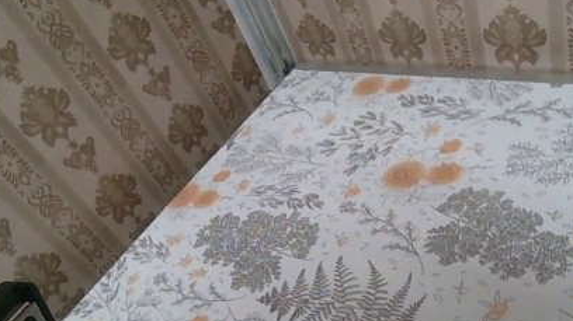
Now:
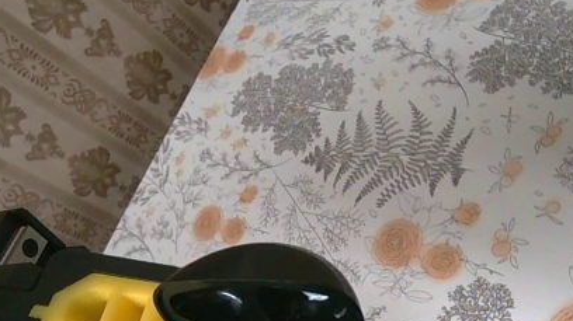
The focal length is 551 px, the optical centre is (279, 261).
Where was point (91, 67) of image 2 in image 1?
[66, 177]
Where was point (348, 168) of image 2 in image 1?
[303, 313]
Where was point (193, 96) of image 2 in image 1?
[158, 222]
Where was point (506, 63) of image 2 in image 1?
[459, 242]
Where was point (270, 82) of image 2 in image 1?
[237, 222]
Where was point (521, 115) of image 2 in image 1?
[471, 289]
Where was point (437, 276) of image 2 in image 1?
out of view
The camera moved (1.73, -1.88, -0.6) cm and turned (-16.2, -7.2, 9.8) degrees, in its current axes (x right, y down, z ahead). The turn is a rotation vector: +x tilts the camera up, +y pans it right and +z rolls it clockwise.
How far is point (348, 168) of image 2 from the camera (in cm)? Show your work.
In image 1: (303, 313)
Lens distortion: small
Without the rotation = (303, 313) rotated by (16.2, 7.2, -9.8) degrees = (369, 145)
Shift in y = 145 − 168 = -23 px
Pixels from centre = 145 − 261 = -116 px
Depth = (focal length × move down − pixels from centre × move ahead) ÷ shift = (551 × (-1.88) − (-116) × (-0.6)) ÷ (-23) = (-1035.88 − 69.6) ÷ (-23) = -1105.48 ÷ (-23) = 48.1 cm
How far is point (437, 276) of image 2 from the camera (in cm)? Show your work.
In image 1: out of view, so can't triangulate
Estimated depth ≈ 40.1 cm
